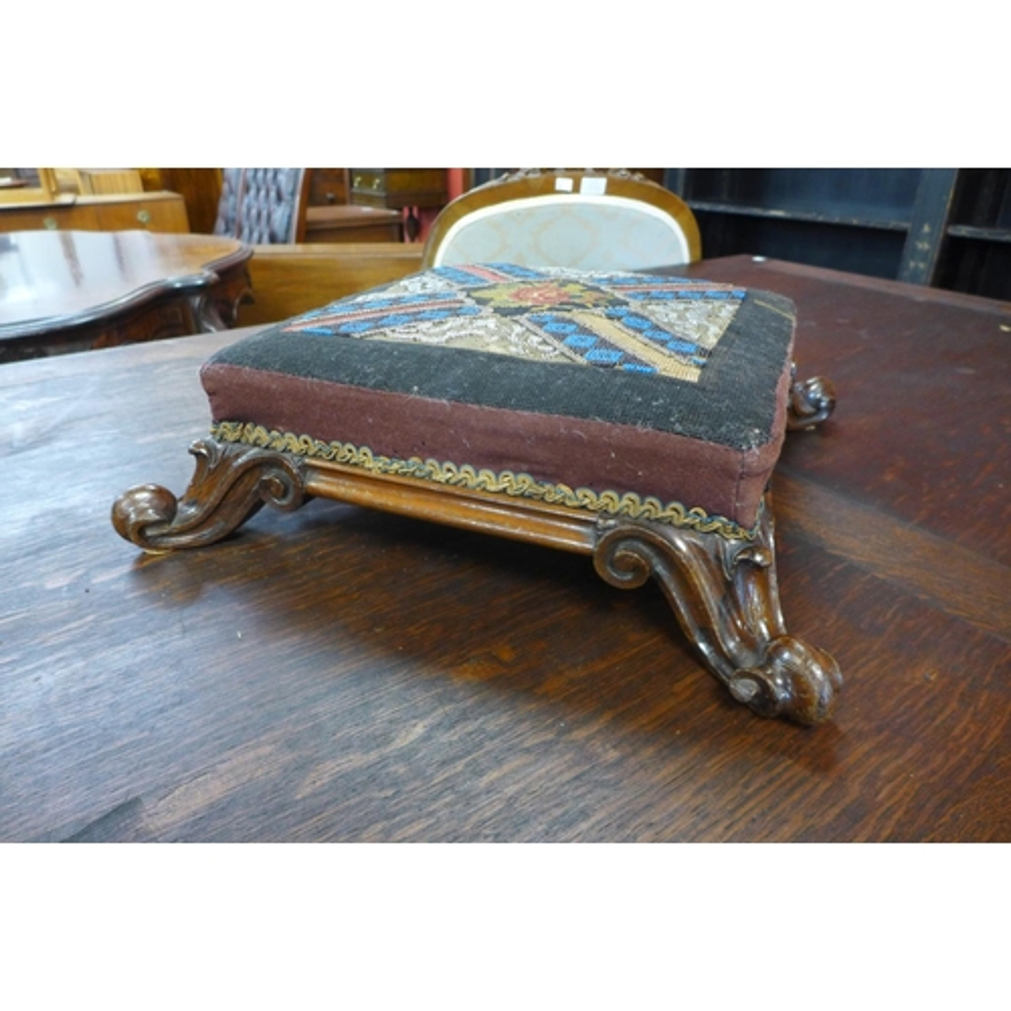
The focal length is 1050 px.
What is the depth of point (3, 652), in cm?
52.3
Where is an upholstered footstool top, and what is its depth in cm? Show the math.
Position in the image: (532, 439)
Opposite edges: (205, 379), (763, 482)
Apparent span = √((763 - 205)² + (482 - 379)²) = 567 px
Physical span ≈ 29.5 cm
Depth = focal length · physical span / apparent span = 1050 · 29.5 / 567 = 54.6 cm
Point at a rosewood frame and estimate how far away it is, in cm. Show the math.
Position in the image: (615, 550)
Opposite edges: (130, 490), (834, 666)
Apparent span = √((834 - 130)² + (666 - 490)²) = 726 px
Physical span ≈ 35.7 cm
Depth = focal length · physical span / apparent span = 1050 · 35.7 / 726 = 51.6 cm
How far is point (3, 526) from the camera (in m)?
0.632
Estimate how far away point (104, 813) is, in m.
0.437
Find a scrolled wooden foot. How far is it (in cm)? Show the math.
Position in the image: (726, 611)
Opposite edges: (607, 520), (832, 710)
Apparent span = √((832 - 607)² + (710 - 520)²) = 294 px
Physical span ≈ 14.1 cm
Depth = focal length · physical span / apparent span = 1050 · 14.1 / 294 = 50.4 cm
